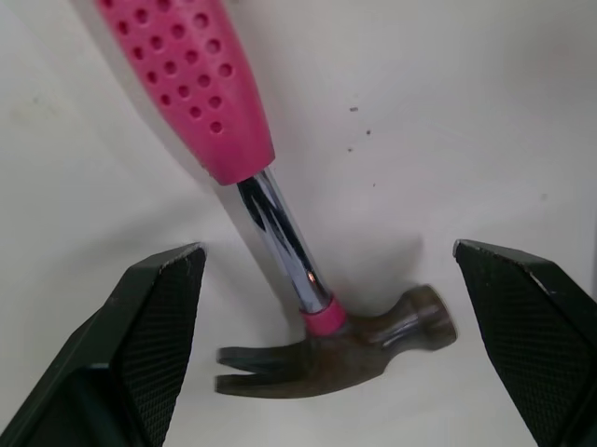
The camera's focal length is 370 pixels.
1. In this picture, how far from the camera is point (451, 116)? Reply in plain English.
About 9.6 centimeters from the camera.
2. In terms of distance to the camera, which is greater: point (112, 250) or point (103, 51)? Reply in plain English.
Looks like point (112, 250).
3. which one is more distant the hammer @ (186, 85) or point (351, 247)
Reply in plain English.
The farther one is point (351, 247).
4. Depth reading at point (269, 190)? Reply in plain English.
It's roughly 9.2 centimeters from the lens.
